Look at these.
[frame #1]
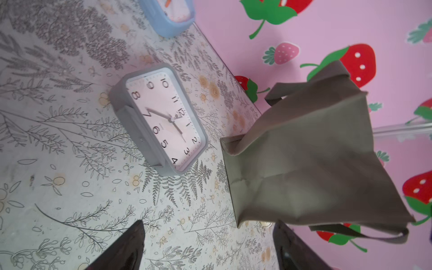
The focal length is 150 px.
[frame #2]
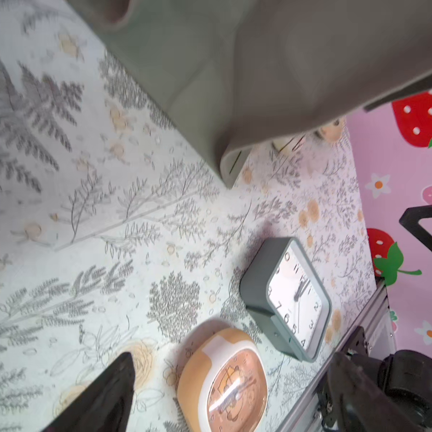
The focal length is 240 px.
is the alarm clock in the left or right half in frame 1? Left.
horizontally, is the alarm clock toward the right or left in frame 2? Right.
